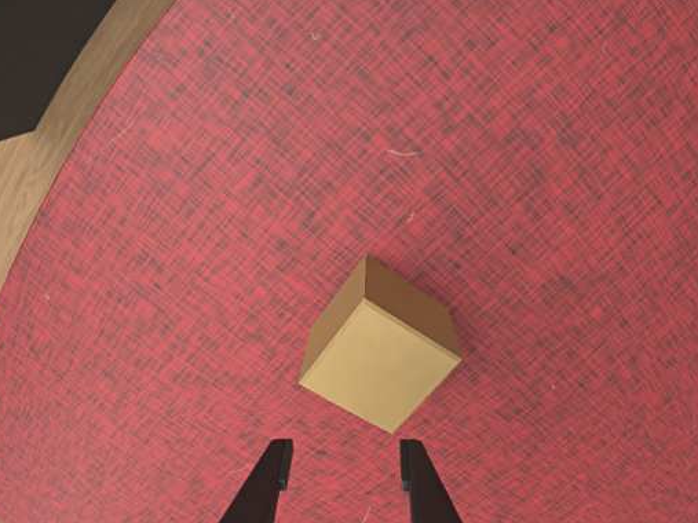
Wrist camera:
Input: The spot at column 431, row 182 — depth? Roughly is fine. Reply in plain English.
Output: From the viewpoint of this photo, the spot at column 431, row 182 is 0.22 meters away.
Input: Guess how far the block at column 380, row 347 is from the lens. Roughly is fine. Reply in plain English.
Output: The block at column 380, row 347 sits 0.20 meters from the camera.
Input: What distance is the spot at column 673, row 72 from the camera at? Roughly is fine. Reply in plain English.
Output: The spot at column 673, row 72 is at a depth of 0.19 meters.
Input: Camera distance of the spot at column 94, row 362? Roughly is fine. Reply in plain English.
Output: The range from the camera to the spot at column 94, row 362 is 0.27 meters.
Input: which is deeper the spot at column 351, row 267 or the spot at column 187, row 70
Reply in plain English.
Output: When the spot at column 351, row 267 and the spot at column 187, row 70 are compared by camera distance, the farther is the spot at column 351, row 267.
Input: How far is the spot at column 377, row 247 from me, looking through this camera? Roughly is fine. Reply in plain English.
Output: The depth of the spot at column 377, row 247 is 0.23 meters.
